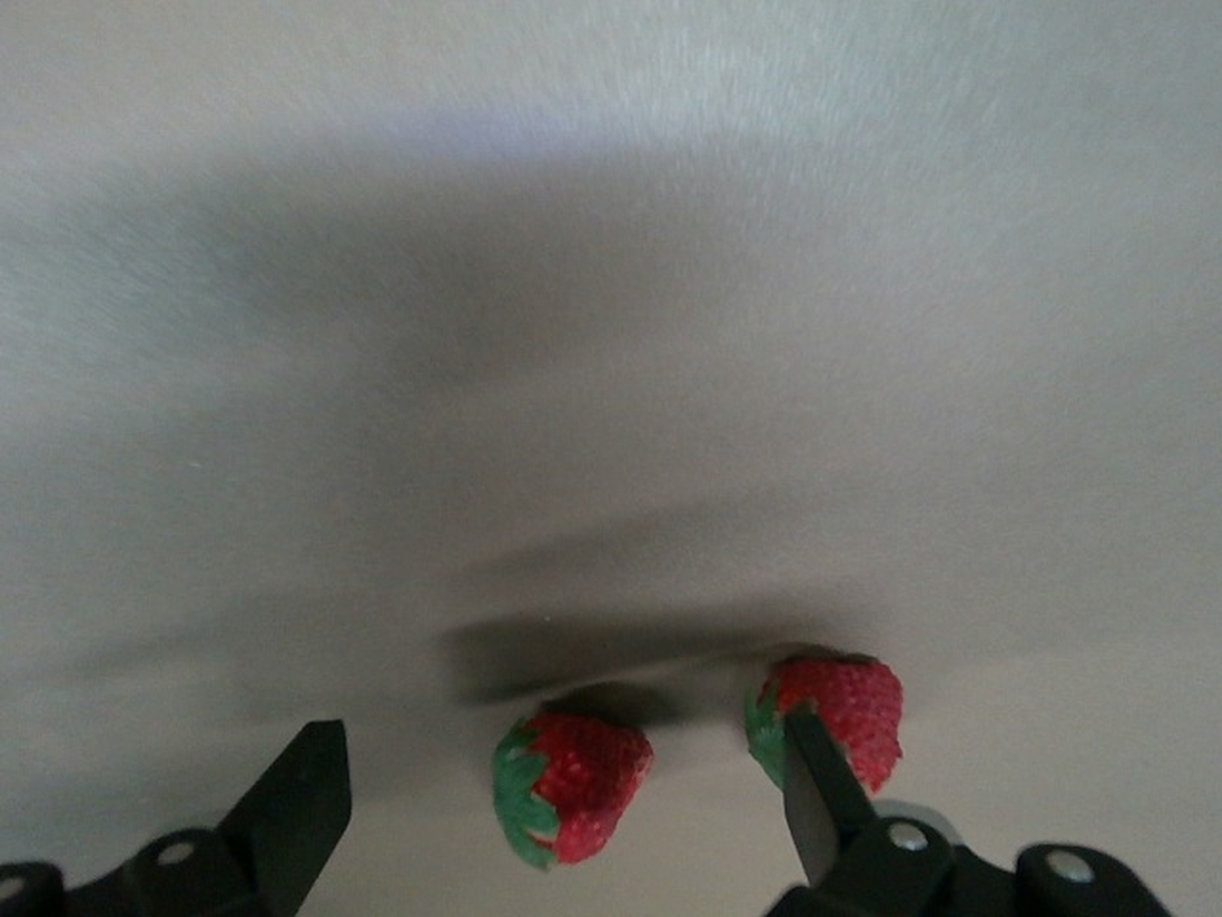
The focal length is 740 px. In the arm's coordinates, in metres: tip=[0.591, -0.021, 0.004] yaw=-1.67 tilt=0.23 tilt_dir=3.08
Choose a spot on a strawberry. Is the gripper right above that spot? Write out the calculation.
Strawberry: at (569, 772)
Going straight down, the gripper lands at: (567, 730)
Gap right in the image ≈ 0.001 m
Gap up in the image ≈ -0.002 m
Image right, in the arm's axes = (cos(yaw), sin(yaw)) = (cos(-1.67), sin(-1.67)) = (-0.099, -0.995)
Image up, in the arm's axes = (-sin(yaw), cos(yaw)) = (0.995, -0.099)
Move = gap right × image right + gap up × image up = 0.001 × (-0.099, -0.995) + (-0.002) × (0.995, -0.099) = (-0.002, -0.001) m
New position = tip + move = (0.591, -0.021) + (-0.002, -0.001) = (0.589, -0.022) m
Length of the move = √((-0.002)² + (-0.001)²) = 0.002 m
Lined up (within 0.02 m)? 0.002 < 0.02, so yes
